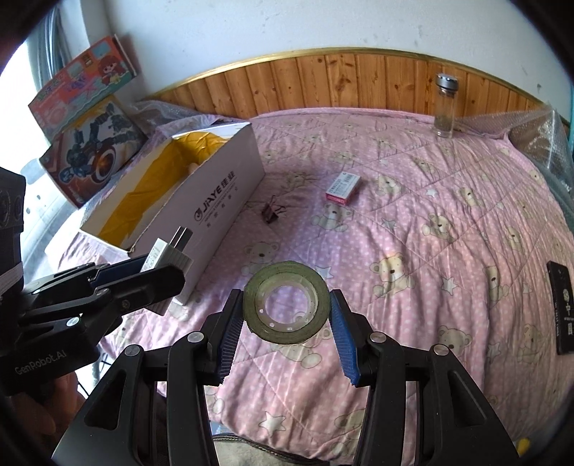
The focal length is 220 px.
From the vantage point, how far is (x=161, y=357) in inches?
2.60

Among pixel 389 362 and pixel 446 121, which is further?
pixel 446 121

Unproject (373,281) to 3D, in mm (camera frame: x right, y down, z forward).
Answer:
(109, 54, 251)

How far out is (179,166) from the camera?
1.583 feet

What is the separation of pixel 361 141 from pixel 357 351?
52.0 centimetres

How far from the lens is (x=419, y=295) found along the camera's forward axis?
222 millimetres

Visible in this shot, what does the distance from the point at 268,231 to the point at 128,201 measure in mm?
306

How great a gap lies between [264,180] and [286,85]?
43.6 cm

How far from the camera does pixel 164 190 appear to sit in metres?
0.456

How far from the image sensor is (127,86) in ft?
2.199

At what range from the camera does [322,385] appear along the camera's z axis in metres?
0.184

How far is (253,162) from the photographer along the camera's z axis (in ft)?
1.287

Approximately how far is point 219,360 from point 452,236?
1.118 ft

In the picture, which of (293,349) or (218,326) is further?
(293,349)

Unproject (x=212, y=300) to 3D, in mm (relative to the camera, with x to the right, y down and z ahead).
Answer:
(-95, 84, 276)

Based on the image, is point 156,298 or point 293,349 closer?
point 156,298

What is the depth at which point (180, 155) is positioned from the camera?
47.2cm

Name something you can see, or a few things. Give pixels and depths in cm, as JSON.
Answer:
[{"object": "bed", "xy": [413, 222], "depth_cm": 29.5}, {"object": "cardboard box", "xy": [201, 204], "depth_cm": 28.4}, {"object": "tape roll", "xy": [286, 303], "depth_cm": 25.7}]
